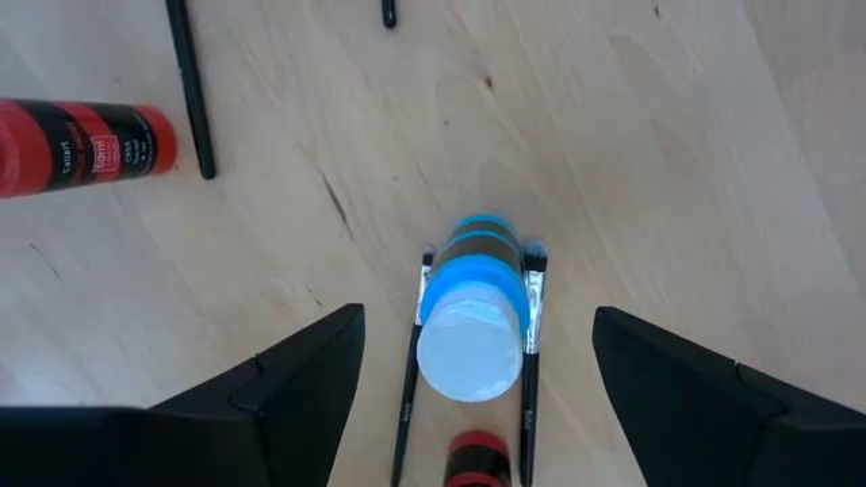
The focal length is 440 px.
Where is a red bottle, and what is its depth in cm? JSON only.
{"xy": [81, 146], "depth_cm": 16.1}
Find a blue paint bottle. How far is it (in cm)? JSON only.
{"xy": [471, 355], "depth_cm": 11.1}
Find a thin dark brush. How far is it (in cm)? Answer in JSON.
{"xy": [405, 392], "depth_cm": 22.8}
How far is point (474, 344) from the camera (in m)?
0.110
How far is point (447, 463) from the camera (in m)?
0.226
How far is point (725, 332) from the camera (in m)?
0.201
